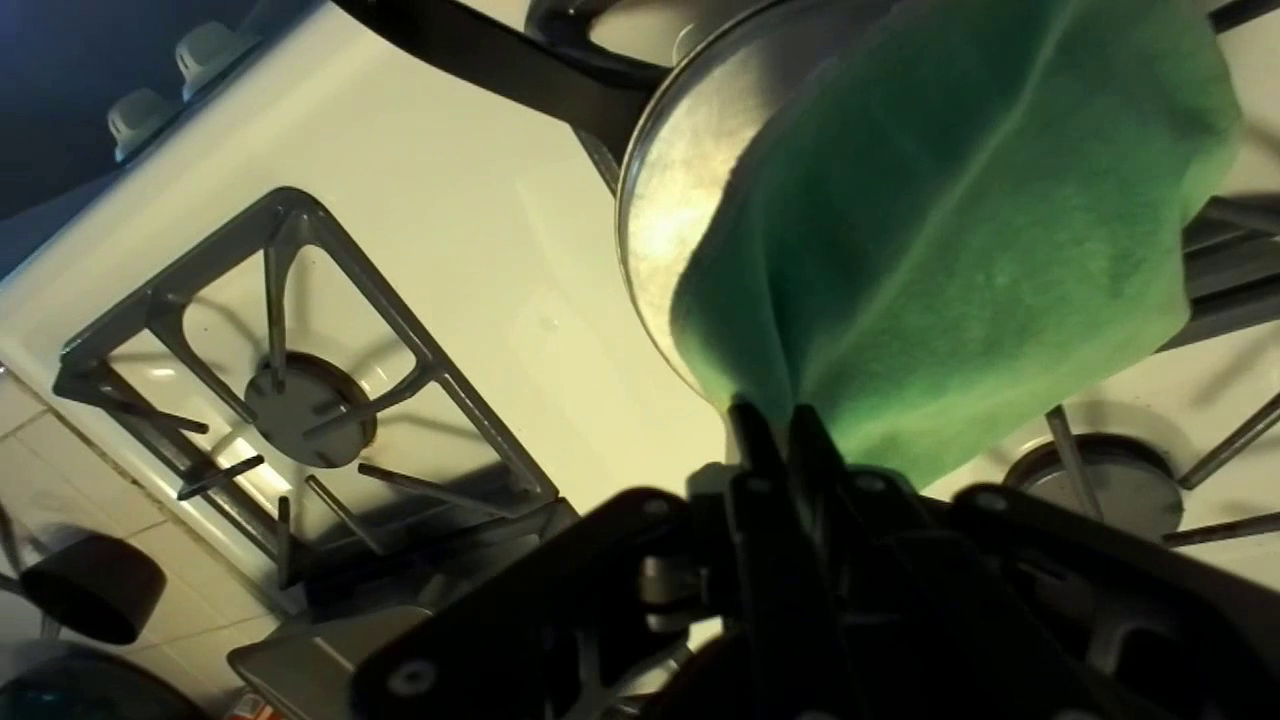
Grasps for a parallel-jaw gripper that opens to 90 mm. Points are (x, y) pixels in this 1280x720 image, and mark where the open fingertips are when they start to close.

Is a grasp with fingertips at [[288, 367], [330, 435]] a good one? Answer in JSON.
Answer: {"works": false, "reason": "blocked"}

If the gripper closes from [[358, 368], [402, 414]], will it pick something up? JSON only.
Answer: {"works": true}

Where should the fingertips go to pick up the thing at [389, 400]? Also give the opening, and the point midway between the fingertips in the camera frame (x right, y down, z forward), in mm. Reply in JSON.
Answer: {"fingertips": [[357, 377], [388, 413]], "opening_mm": 28, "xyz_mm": [-161, 19, 434]}

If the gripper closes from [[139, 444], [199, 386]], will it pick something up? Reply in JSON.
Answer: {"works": true}

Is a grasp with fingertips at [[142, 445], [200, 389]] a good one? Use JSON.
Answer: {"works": true}

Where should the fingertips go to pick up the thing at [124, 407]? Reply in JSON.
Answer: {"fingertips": [[148, 396], [252, 478]]}

